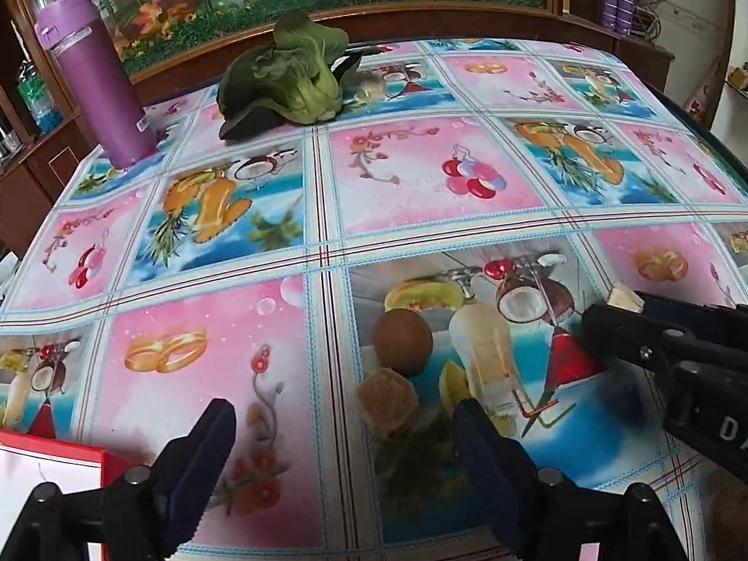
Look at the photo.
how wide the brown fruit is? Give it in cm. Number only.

2.5

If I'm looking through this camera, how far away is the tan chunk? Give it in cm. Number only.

12.4

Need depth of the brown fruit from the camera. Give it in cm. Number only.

13.1

